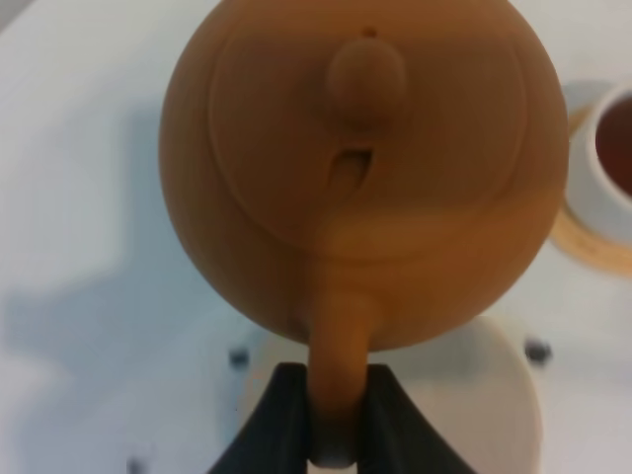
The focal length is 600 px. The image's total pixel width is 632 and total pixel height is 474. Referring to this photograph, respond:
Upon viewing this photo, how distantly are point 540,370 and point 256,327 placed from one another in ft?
0.353

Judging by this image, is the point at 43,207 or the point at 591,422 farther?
the point at 43,207

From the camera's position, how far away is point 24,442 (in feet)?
0.789

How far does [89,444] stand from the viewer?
23.7 cm

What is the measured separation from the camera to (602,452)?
8.41 inches

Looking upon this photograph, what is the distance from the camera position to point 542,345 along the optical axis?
0.731 feet

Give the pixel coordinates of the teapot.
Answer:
(364, 179)

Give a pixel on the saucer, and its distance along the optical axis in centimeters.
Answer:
[499, 394], 22.1 centimeters

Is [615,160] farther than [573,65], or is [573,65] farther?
[573,65]

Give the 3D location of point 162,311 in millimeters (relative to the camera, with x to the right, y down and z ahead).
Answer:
(-61, 32, 243)

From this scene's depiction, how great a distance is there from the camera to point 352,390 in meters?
0.094

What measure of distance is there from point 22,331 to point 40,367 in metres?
0.018

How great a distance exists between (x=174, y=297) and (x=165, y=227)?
3.0 cm

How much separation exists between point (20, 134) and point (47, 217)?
0.041 meters

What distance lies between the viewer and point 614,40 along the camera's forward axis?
242 millimetres

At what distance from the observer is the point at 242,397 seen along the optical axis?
0.232 meters

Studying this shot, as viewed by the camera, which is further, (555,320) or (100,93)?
(100,93)

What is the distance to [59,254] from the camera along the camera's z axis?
254mm

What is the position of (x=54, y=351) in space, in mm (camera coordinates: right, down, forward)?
(-105, 48, 246)
